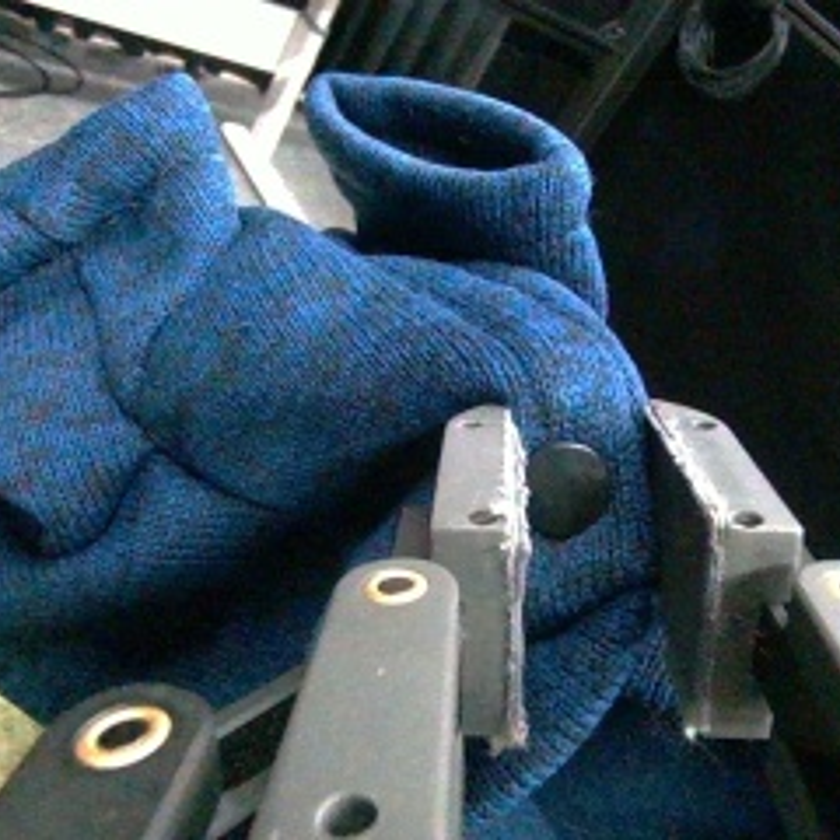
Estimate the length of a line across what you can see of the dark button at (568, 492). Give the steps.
Actual size: about 1.4 cm
Opposite edges: (568, 442), (568, 537)
Size in the image = 537 - 442 = 95 px
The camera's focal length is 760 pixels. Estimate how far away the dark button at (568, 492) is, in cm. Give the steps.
Depth = focal length * actual size / size in the image = 760 * 1.4 / 95 = 11.2 cm
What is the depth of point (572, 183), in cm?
14.4
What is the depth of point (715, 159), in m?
1.57
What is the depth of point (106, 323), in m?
0.13
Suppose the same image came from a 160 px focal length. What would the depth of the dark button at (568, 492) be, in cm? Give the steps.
Depth = focal length * actual size / size in the image = 160 * 1.4 / 95 = 2.4 cm
